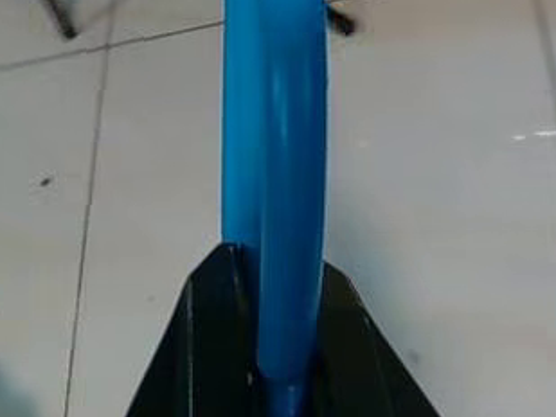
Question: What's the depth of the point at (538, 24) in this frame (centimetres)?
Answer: Looks like 86.6 centimetres.

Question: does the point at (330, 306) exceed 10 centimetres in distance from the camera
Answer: nope

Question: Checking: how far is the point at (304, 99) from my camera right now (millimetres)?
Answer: Maybe 66 millimetres.

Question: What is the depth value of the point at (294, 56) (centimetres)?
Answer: 6.6 centimetres, roughly.

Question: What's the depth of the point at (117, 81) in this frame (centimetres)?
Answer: Somewhere near 98.2 centimetres.

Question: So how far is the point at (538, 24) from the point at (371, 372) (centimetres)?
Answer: That's roughly 87.2 centimetres.

